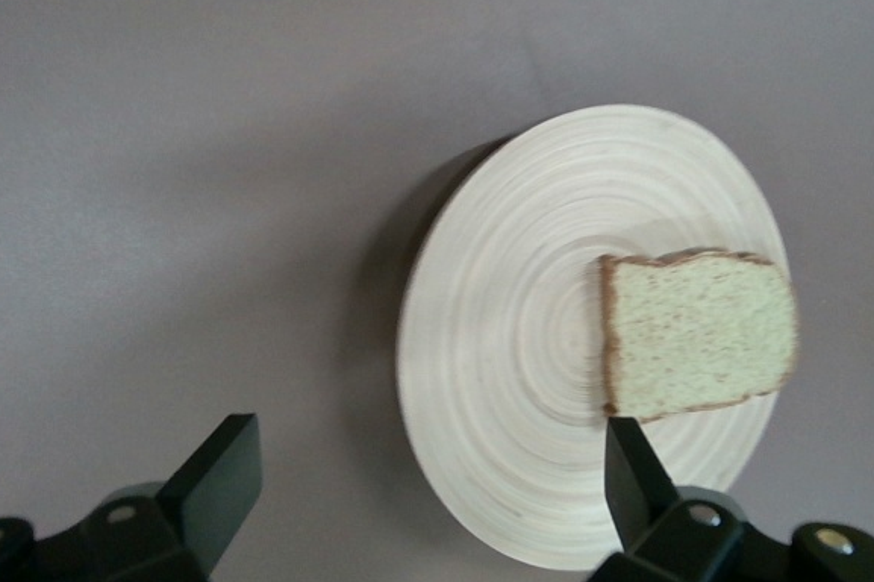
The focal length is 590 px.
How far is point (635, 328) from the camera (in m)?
0.395
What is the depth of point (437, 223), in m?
0.330
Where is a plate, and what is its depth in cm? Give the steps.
Pixel: (500, 335)
Opposite edges: (450, 510), (689, 120)
Size in pixels = sqrt((689 - 450)^2 + (510 - 120)^2) = 457 px
Actual size: about 28.8 cm
Distance = focal length * actual size / size in pixels = 590 * 28.8 / 457 = 37.2 cm
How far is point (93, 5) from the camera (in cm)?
29.1
